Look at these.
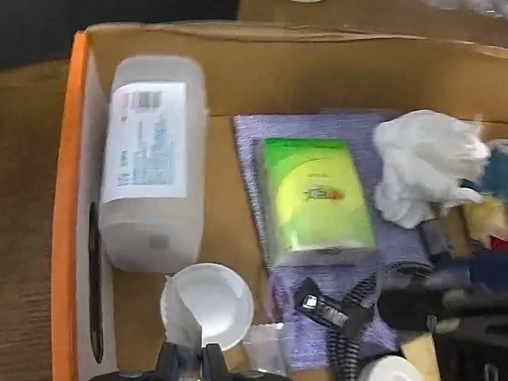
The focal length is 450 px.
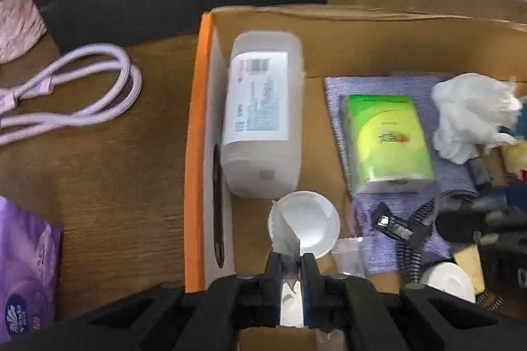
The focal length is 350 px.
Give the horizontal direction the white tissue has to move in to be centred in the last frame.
Left
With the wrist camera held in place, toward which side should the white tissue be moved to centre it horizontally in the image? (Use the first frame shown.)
Left
